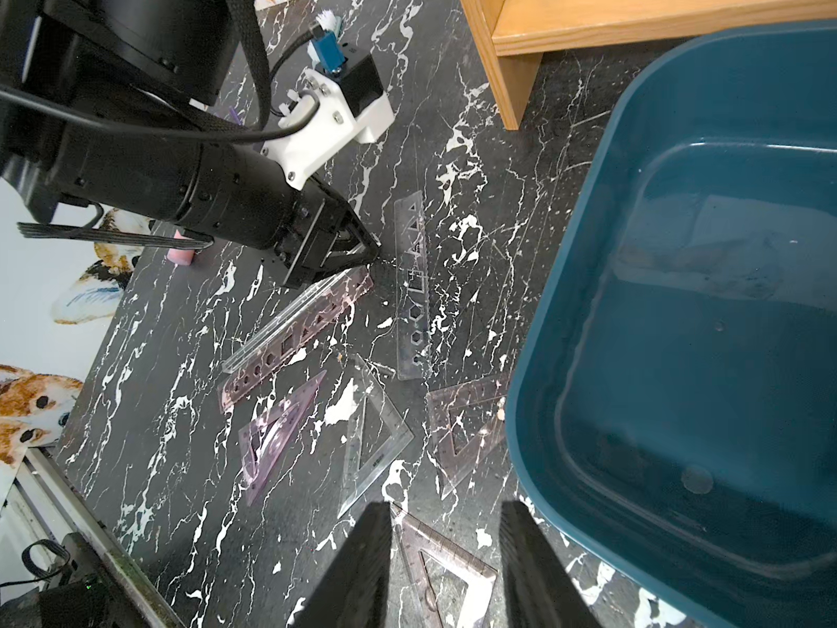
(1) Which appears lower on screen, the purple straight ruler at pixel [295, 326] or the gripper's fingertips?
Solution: The gripper's fingertips.
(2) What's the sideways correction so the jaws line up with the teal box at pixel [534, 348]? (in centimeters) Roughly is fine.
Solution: Right 4 cm.
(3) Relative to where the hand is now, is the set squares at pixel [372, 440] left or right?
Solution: Left.
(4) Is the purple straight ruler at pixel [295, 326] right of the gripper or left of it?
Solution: Left.
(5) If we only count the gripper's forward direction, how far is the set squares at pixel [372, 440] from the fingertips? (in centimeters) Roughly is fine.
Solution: 15 cm.
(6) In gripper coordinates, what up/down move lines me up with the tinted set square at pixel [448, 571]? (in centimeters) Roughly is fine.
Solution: Down 15 cm.
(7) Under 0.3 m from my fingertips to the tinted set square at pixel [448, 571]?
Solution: Yep.
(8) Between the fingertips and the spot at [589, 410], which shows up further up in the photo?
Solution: The spot at [589, 410].
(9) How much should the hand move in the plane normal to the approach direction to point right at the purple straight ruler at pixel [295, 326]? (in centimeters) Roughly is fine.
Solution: Left 15 cm; down 8 cm.
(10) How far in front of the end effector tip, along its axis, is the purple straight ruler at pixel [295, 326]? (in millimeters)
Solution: 248 mm.
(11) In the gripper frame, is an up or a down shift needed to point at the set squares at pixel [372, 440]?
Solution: Down.
